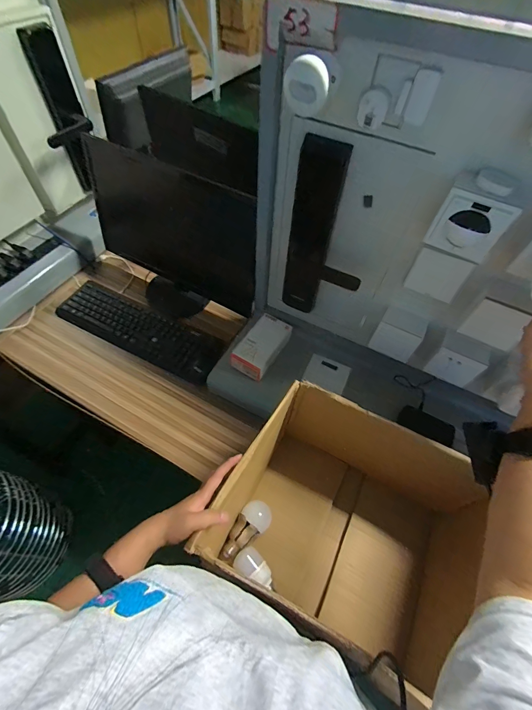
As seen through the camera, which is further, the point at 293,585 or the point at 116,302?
the point at 116,302

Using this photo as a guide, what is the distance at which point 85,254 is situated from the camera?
1064mm

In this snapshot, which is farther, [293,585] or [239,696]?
[293,585]

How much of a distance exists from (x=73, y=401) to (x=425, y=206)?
982 mm

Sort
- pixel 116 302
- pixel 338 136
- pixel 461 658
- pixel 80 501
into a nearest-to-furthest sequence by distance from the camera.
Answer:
pixel 461 658 < pixel 338 136 < pixel 116 302 < pixel 80 501

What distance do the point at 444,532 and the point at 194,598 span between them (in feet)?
1.794

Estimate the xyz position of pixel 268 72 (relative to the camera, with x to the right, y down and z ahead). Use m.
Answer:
(0.003, -0.408, 0.477)

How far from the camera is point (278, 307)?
82.3 cm

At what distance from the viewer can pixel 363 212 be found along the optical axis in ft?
1.870

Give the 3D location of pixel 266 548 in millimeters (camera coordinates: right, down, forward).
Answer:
(0, 371, 632)

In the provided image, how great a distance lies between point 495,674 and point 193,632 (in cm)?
20.3

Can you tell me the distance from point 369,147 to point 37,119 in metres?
0.879

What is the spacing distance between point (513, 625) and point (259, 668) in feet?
0.605

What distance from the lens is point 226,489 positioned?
0.477 meters

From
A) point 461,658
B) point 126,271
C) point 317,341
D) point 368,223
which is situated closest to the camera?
point 461,658

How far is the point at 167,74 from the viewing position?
3.834ft

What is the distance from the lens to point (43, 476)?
1.304 metres

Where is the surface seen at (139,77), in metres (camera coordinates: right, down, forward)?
(-0.414, -0.903, 1.076)

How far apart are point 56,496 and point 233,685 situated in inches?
56.34

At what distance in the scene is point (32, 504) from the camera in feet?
3.760

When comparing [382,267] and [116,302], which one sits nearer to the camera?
[382,267]

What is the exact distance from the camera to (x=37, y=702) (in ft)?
0.585

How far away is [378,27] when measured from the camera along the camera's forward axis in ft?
1.308
